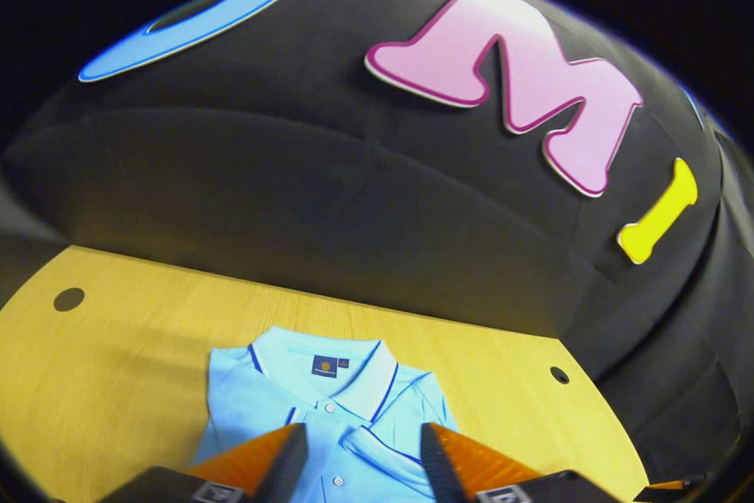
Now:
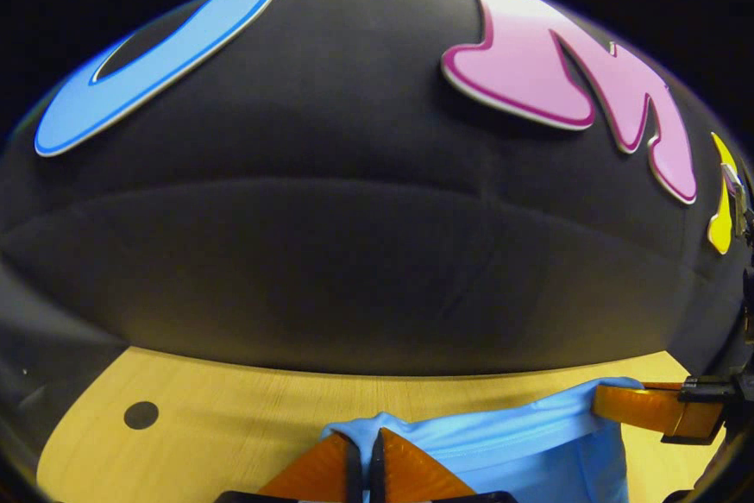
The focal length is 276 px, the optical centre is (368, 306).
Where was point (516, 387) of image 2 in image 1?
[397, 326]
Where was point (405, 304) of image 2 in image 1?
[297, 217]
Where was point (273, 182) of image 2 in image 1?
[228, 114]
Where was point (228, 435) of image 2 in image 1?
[139, 315]
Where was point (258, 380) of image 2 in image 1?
[174, 277]
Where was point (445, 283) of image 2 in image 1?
[329, 203]
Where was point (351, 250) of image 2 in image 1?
[265, 167]
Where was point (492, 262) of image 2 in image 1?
[368, 193]
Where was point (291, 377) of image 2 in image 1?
[200, 278]
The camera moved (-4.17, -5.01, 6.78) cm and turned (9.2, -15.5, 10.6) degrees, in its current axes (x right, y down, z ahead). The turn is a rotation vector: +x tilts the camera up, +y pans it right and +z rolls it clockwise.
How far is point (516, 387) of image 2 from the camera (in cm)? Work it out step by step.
In image 1: (397, 326)
Lens distortion: too large to triangulate
Estimated depth ≈ 30.9 cm
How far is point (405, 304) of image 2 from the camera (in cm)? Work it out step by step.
In image 1: (297, 217)
Lens distortion: too large to triangulate
Estimated depth ≈ 21.9 cm
